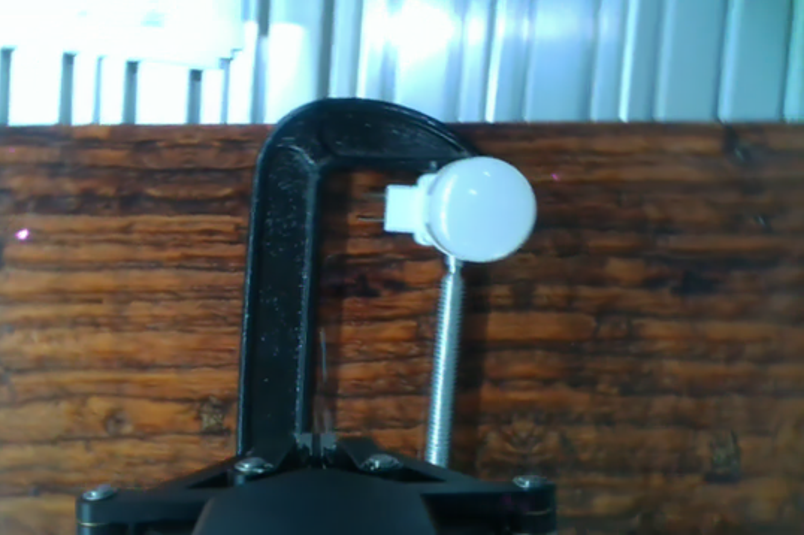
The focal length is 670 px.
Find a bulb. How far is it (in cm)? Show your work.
Location: (467, 208)
Edge pixels: (461, 160), (461, 259)
Size in the image = 259 - 160 = 99 px
Physical size ≈ 4.5 cm
Depth = focal length * physical size / size in the image = 670 * 4.5 / 99 = 30.5 cm
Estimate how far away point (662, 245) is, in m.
0.413
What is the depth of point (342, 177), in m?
0.414
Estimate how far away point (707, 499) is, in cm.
41.9
